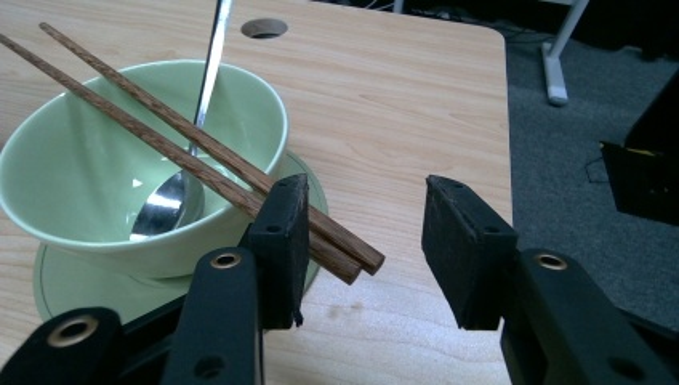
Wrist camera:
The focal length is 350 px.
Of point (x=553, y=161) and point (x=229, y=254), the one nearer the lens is point (x=229, y=254).
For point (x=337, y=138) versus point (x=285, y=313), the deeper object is point (x=337, y=138).
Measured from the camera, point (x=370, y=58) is 13 in away.
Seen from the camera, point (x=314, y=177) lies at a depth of 9 in.
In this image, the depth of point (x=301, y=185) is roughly 4 in.
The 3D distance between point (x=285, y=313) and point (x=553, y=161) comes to 52 in.
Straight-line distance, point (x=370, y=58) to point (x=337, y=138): 5 in.
